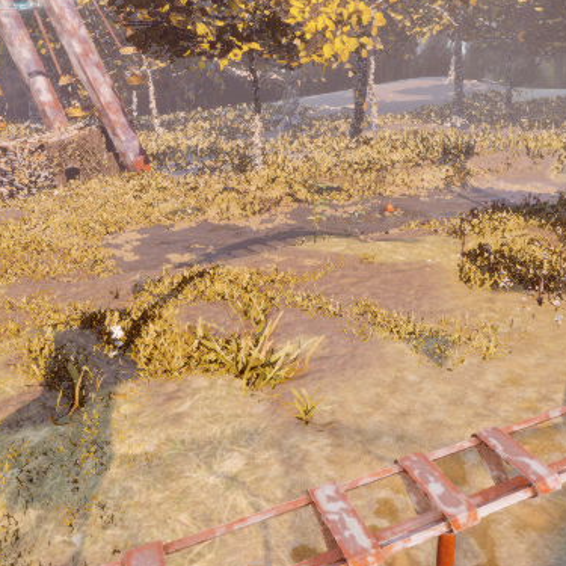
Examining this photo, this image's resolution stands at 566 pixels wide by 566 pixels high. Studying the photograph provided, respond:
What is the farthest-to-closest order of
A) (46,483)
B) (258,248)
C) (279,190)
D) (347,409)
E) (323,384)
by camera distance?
(279,190) → (258,248) → (323,384) → (347,409) → (46,483)

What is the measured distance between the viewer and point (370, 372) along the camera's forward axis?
976cm

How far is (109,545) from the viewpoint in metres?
6.20

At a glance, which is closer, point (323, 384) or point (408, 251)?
point (323, 384)

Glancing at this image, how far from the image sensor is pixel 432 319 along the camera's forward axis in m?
11.3

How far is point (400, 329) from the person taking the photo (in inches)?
425

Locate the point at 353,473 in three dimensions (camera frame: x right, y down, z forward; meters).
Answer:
(1.07, 2.78, 7.36)

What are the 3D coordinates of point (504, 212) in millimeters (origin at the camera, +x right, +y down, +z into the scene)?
(8705, -2825, 18490)

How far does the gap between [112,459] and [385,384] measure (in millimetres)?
4949

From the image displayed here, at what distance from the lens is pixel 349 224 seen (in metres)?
22.7

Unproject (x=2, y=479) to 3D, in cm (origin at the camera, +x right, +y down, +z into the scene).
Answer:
(-411, 284, 745)

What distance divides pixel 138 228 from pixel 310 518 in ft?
62.6

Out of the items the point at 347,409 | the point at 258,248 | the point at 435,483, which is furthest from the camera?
the point at 258,248

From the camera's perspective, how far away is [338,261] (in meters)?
16.0

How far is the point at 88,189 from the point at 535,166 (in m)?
29.3

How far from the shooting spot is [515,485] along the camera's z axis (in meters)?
1.57

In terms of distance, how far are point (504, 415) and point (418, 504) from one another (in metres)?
7.84

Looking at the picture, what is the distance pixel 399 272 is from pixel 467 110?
60162 mm

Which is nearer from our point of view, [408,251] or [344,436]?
[344,436]

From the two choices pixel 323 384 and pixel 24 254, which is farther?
pixel 24 254

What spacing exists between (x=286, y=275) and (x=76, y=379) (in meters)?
7.22

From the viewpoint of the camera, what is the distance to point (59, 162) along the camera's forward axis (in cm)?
3131

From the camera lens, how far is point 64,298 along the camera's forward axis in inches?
551
